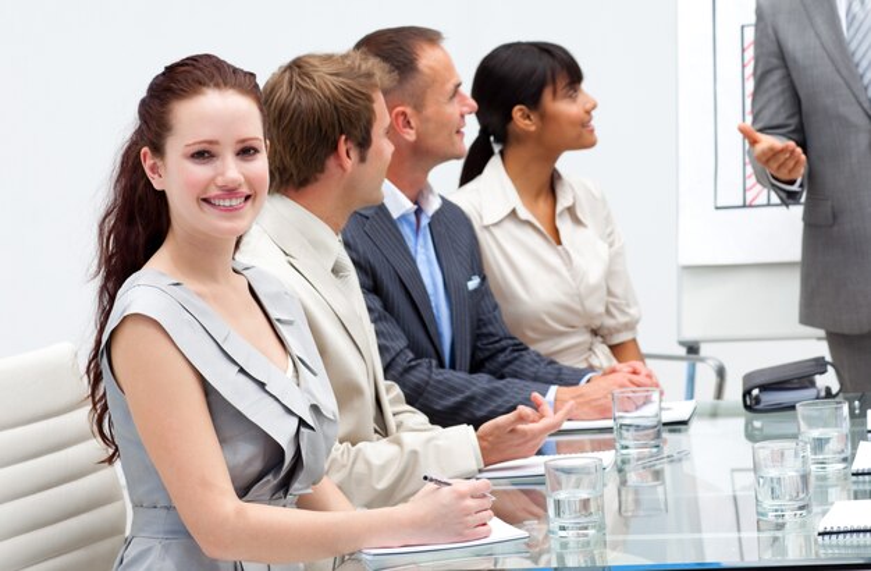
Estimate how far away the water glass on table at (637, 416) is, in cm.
335.6
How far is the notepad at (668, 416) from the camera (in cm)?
383.6
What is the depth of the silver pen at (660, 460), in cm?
331.9
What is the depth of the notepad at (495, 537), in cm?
254.1
